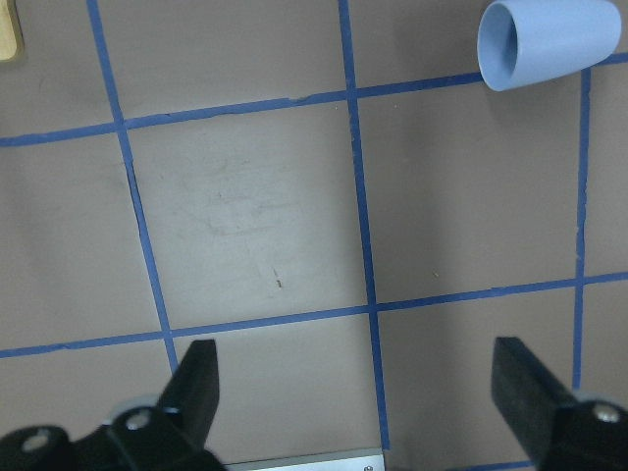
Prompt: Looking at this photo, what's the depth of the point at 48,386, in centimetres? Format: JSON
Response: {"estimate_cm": 54.6}

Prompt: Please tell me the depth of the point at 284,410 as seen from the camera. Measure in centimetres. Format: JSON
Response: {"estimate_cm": 56.4}

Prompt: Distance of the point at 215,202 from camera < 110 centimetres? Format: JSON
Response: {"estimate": true}

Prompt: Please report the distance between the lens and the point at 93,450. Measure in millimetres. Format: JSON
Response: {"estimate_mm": 96}

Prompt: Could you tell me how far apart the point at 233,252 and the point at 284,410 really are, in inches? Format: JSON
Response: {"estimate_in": 8.3}

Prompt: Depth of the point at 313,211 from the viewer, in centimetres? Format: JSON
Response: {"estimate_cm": 49.8}

